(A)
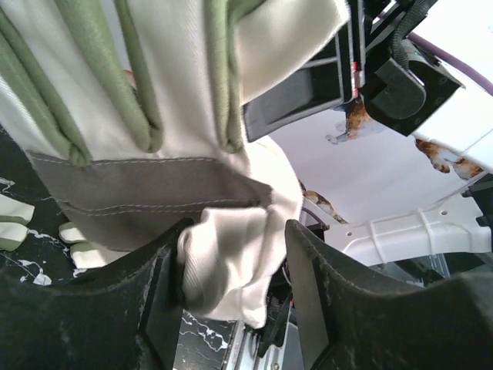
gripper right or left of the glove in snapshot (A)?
right

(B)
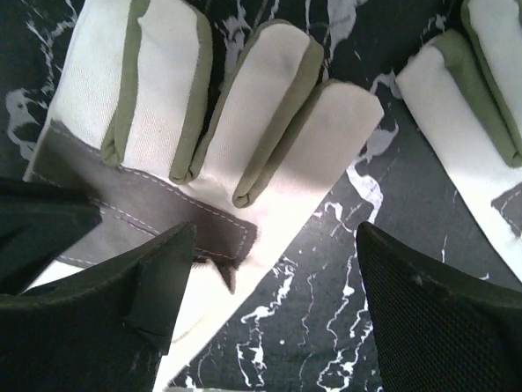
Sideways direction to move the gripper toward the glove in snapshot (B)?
left

